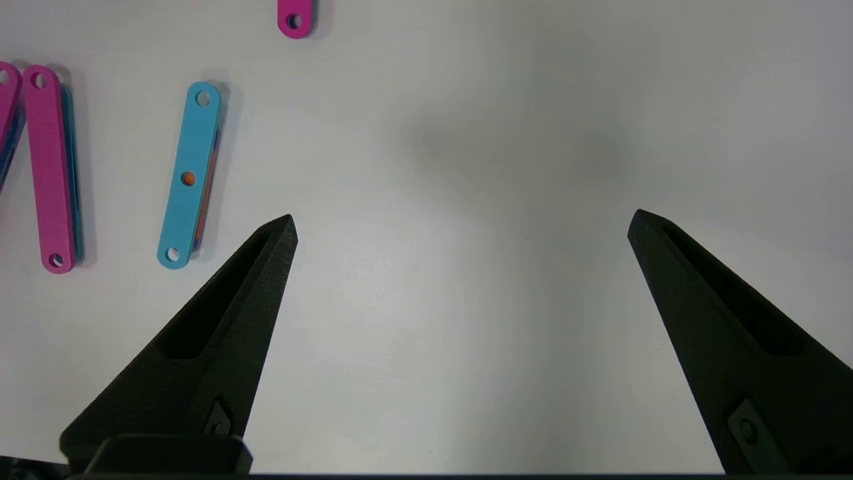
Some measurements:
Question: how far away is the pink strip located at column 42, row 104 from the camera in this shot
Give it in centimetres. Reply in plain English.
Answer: Maybe 26.4 cm.

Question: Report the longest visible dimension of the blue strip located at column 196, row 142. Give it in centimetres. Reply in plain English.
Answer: Approximately 11.9 cm.

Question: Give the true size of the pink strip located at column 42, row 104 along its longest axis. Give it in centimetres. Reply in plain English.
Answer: Probably 12.8 cm.

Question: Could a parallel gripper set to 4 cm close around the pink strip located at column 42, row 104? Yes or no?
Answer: yes

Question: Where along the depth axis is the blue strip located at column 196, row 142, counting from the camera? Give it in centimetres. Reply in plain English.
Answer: The camera is 26.8 cm from the blue strip located at column 196, row 142.

